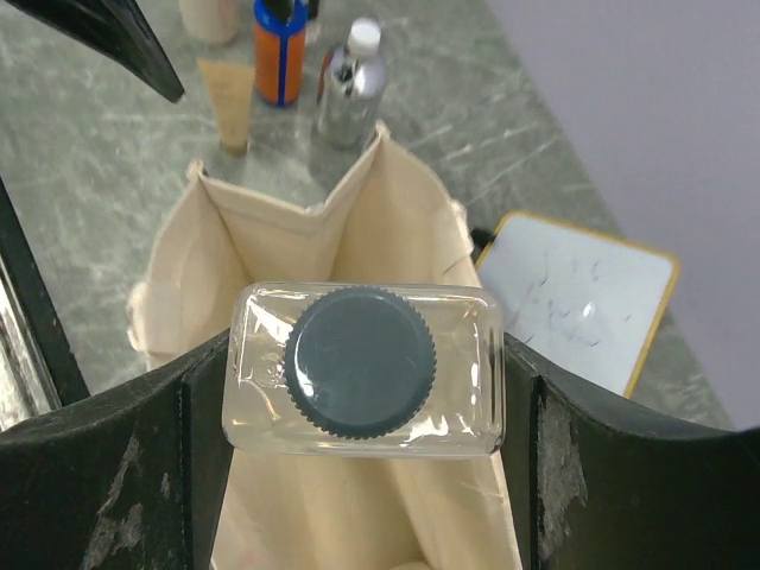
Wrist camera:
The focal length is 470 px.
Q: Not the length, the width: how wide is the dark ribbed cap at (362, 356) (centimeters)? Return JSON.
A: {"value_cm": 4}
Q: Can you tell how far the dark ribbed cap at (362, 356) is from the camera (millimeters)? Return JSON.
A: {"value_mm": 109}
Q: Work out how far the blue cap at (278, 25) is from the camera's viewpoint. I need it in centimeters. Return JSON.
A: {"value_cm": 48}
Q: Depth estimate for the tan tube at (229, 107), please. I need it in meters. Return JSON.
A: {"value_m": 0.49}
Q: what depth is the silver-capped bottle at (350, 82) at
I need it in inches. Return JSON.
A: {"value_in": 20}
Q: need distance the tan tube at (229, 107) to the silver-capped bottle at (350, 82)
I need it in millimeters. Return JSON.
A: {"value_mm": 131}
